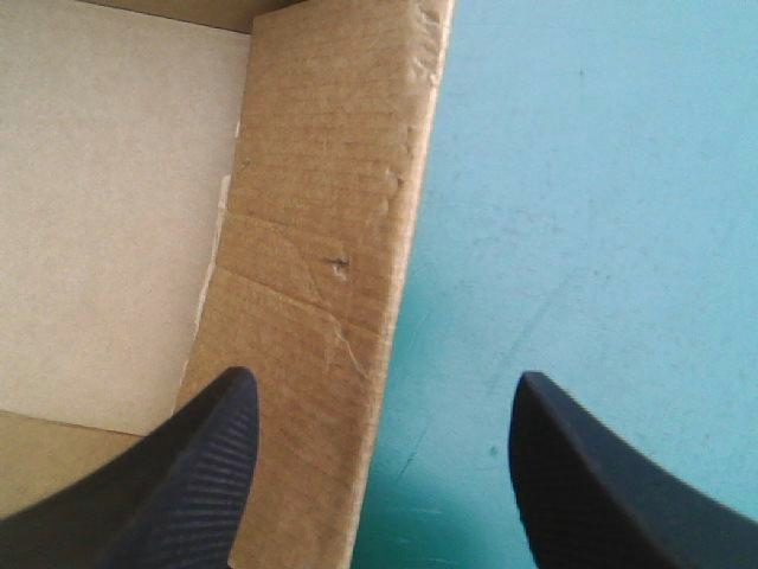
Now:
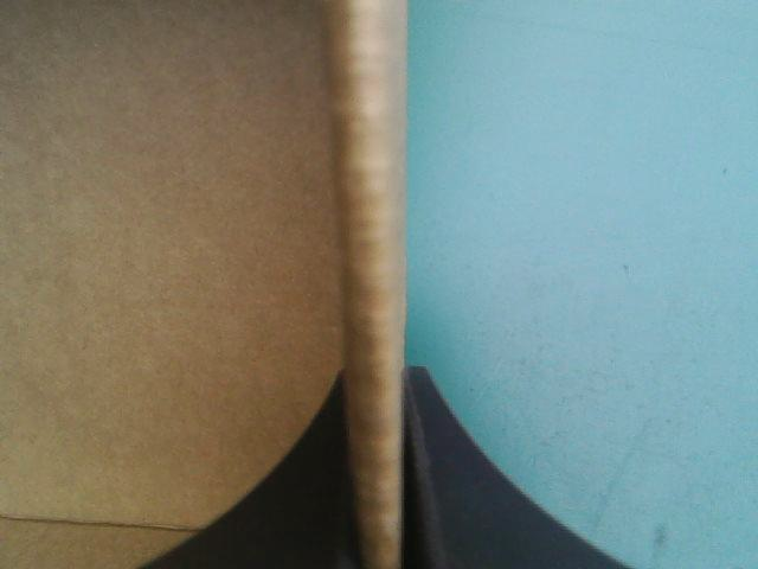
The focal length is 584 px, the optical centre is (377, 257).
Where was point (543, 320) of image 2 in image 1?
[463, 135]
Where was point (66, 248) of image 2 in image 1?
out of view
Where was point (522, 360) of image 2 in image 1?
[430, 189]
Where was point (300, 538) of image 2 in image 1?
on the gripper
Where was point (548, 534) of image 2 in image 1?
on the gripper
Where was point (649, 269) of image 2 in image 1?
[611, 73]
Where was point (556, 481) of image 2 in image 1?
[453, 340]
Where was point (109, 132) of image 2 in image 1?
out of view
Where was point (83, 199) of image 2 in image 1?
out of view
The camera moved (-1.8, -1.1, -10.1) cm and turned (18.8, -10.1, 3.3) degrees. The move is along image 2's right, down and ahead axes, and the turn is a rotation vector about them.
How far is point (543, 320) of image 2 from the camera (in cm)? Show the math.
Same point in image 1: (463, 135)
Lens distortion: small
Without the rotation = (463, 135) rotated by (-18.8, 10.1, -3.3) degrees = (569, 320)
Parallax in x = 569 − 543 = 26 px
Pixels from centre = 569 − 377 = 192 px
Depth = (focal length × move right − pixels from centre × move ahead) ÷ parallax = (584 × (-1.8) − 192 × (-10.1)) ÷ 26 = (-1051.2 − (-1939.2)) ÷ 26 = 888 ÷ 26 = 34.2 cm
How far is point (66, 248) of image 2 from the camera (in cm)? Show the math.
Same point in image 1: out of view, so can't triangulate
Depth by eye ≈ 16.8 cm
